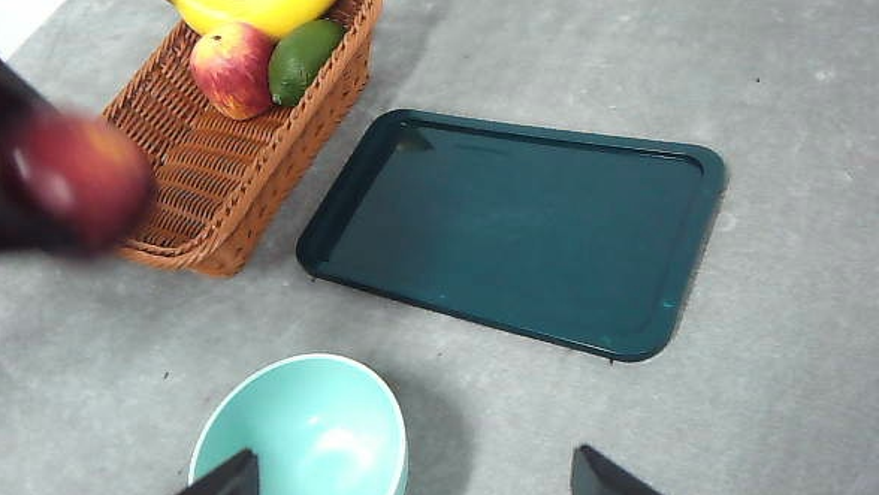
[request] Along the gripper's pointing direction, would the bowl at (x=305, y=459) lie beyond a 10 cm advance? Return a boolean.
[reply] True
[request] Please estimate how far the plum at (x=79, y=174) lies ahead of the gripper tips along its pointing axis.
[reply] 14.5 cm or so.
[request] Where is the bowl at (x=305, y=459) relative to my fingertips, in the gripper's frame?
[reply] The TCP reaches the bowl at (x=305, y=459) after a tool-frame translation of 6.5 cm to the left, 16.0 cm down and 24.2 cm forward.
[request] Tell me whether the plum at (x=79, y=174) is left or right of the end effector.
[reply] Easy: left.
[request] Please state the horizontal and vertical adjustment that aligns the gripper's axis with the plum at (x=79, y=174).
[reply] Shift 12.2 cm to the left and 2.8 cm up.
